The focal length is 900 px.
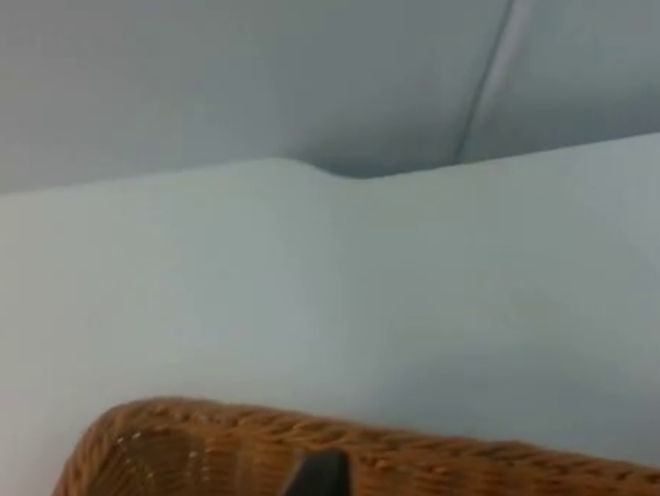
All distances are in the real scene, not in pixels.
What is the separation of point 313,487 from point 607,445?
0.410m

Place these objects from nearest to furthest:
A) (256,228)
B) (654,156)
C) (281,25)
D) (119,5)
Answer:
(119,5) → (281,25) → (256,228) → (654,156)

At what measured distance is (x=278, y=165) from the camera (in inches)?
22.06

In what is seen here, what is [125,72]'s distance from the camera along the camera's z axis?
0.474 meters

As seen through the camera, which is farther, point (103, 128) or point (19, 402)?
point (103, 128)

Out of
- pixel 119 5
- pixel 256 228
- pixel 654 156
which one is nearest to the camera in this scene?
pixel 119 5

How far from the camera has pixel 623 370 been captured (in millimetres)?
503

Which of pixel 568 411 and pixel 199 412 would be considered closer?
pixel 199 412

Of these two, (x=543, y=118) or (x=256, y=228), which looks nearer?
(x=256, y=228)

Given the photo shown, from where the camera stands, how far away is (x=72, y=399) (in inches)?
17.86

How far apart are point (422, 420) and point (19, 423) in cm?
19.9

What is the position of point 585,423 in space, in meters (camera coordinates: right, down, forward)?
(0.138, 0.094, 0.480)

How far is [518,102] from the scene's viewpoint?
0.600 metres

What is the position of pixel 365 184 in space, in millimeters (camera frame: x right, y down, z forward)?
(22, -39, 560)

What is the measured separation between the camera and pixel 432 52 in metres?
0.532

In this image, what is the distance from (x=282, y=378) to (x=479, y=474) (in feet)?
0.414

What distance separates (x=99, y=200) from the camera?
52.7 centimetres

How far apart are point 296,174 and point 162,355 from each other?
0.484 ft

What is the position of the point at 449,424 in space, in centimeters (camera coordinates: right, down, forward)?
(6.3, 9.3, 47.0)

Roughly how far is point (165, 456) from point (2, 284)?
6.04 inches

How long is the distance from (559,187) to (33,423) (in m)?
0.345

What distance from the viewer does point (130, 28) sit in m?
0.451

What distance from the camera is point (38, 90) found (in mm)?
466
